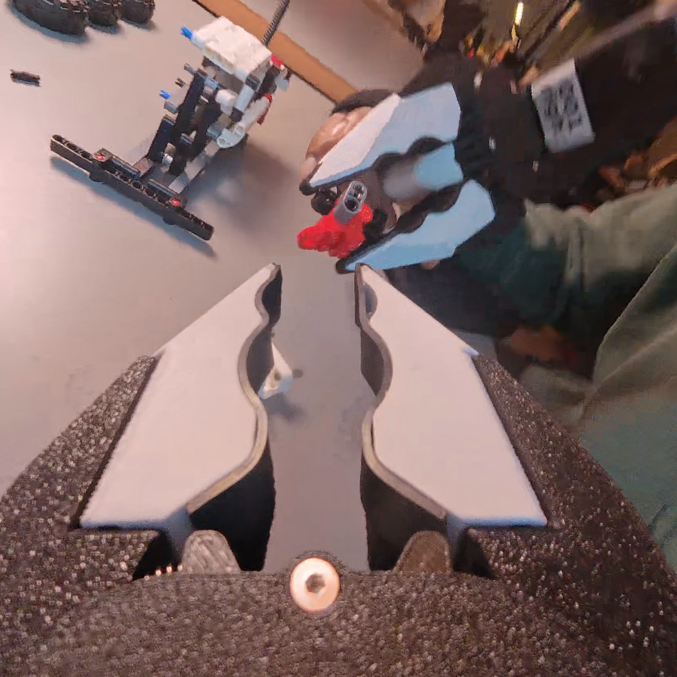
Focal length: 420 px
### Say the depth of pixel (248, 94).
Approximately 27.6 cm.

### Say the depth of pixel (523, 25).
Approximately 482.3 cm.

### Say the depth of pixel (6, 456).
Approximately 14.7 cm.

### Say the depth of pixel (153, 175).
Approximately 28.2 cm.

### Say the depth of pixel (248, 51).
Approximately 28.5 cm.

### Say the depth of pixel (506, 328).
Approximately 42.6 cm.

